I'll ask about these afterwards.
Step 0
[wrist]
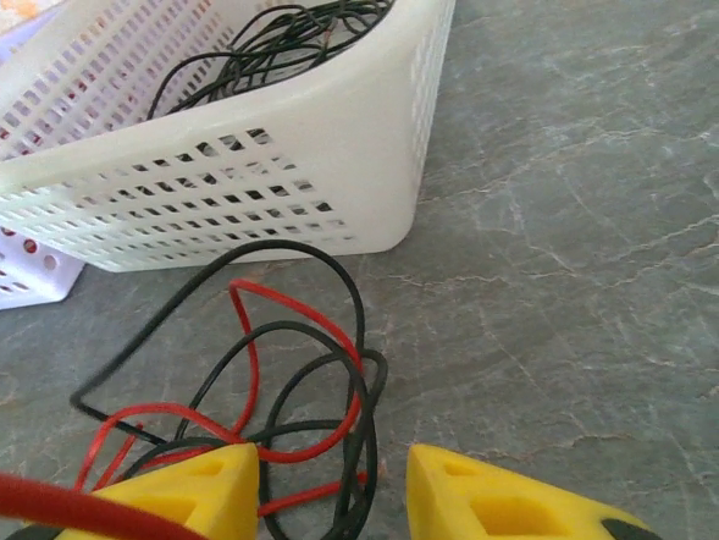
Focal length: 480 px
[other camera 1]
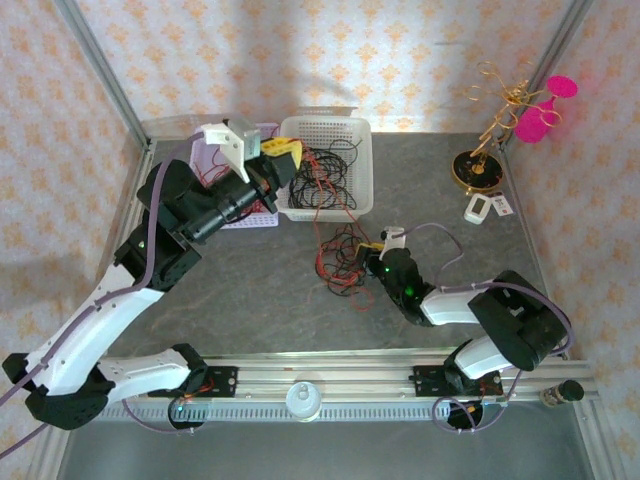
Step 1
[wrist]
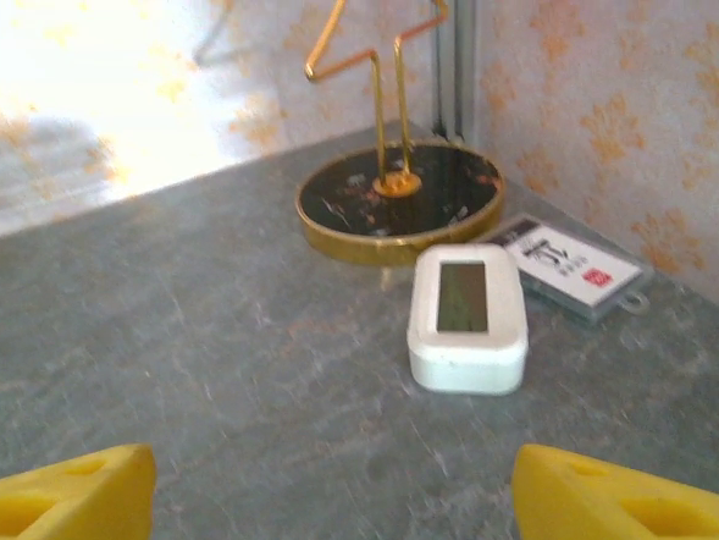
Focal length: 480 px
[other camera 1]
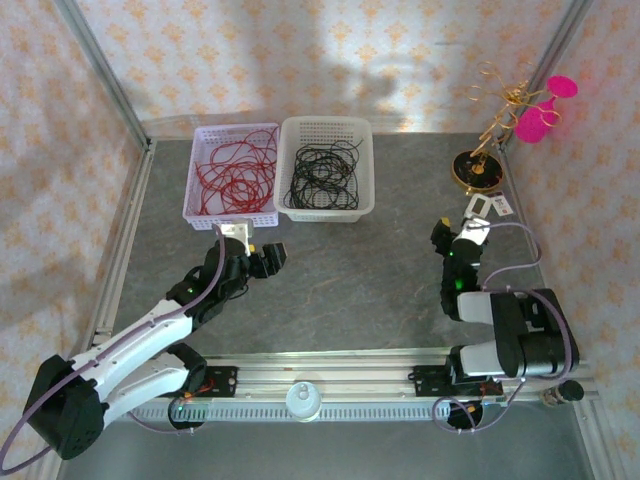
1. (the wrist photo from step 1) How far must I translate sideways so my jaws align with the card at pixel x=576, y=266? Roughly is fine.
14 centimeters to the right, approximately.
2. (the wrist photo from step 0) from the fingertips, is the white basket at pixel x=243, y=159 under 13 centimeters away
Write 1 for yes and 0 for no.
1
